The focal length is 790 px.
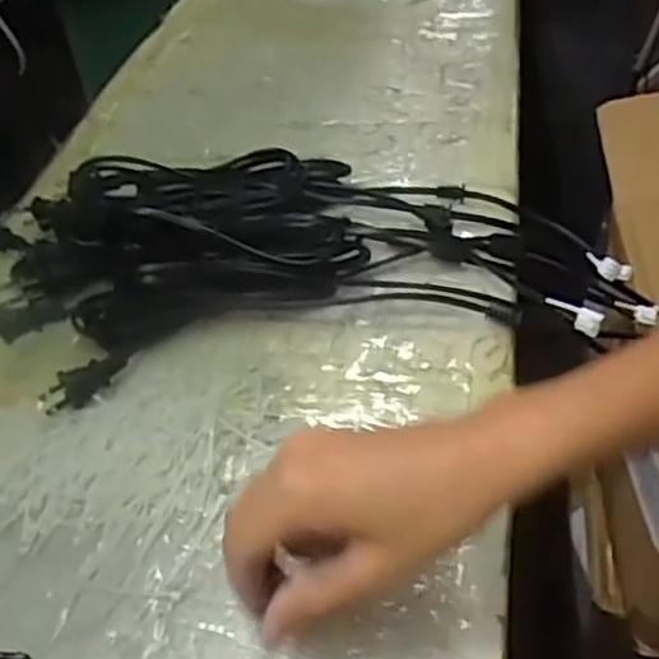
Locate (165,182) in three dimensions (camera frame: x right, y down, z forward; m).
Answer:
(-0.133, -0.118, 0.642)

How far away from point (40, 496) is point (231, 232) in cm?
21.3

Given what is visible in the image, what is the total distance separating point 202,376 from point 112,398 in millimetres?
56

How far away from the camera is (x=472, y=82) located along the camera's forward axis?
0.77 meters

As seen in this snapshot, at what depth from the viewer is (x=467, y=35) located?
0.87m

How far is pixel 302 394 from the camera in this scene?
48.6cm

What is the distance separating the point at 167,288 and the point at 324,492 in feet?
0.89

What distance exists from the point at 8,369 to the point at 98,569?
0.18 metres

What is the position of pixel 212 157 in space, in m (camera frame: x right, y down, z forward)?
(-0.106, -0.155, 0.717)

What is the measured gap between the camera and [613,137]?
2.605ft

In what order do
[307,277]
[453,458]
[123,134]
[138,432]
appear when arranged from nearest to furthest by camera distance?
[453,458]
[138,432]
[307,277]
[123,134]

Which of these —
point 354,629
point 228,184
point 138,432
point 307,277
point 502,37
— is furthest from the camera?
point 502,37

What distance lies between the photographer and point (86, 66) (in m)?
1.26

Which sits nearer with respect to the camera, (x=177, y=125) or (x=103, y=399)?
(x=103, y=399)

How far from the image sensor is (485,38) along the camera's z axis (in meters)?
0.86

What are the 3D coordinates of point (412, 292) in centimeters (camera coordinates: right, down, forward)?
(5.6, -2.5, 53.0)

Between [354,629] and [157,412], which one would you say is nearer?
[354,629]

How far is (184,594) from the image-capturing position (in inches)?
15.39

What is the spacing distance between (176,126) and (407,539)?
575 millimetres

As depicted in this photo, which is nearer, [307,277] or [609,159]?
[307,277]

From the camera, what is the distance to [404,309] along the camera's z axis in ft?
1.74

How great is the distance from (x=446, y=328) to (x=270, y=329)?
11.8cm

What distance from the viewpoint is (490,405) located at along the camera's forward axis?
33.5 cm
